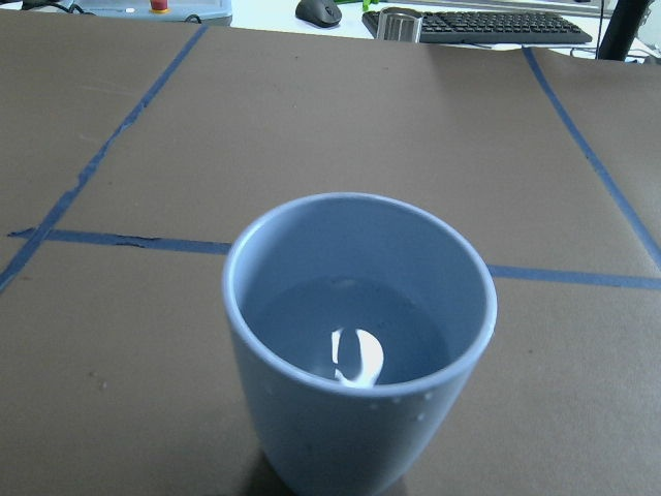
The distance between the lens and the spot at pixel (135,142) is 38.3 cm.
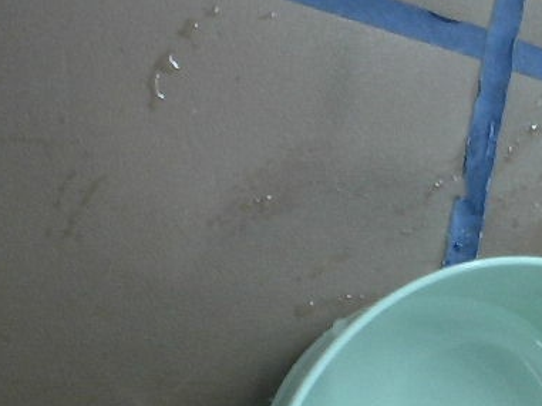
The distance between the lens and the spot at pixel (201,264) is 17.6 cm.
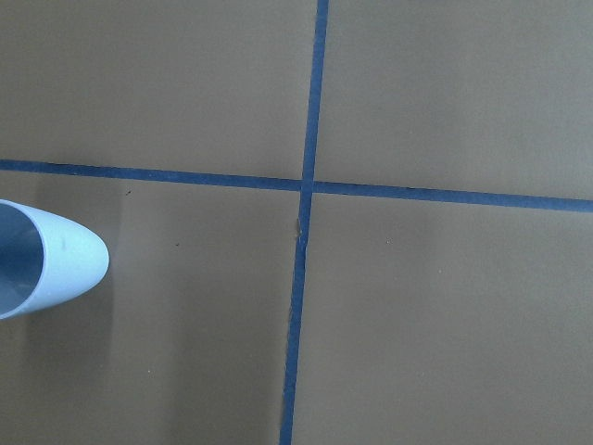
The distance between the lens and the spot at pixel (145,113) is 38.7 cm.
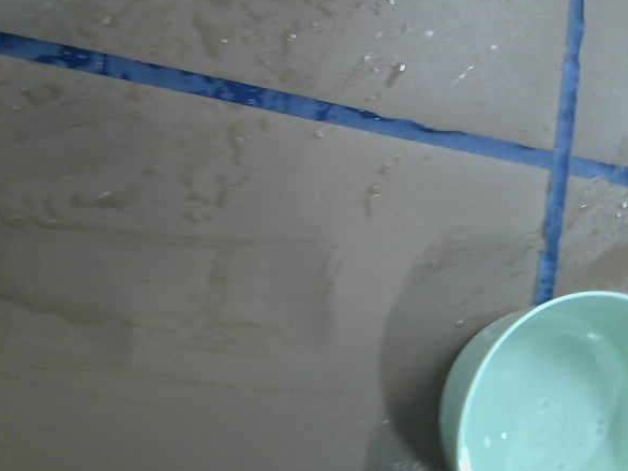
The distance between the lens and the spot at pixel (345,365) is 23.3 cm.
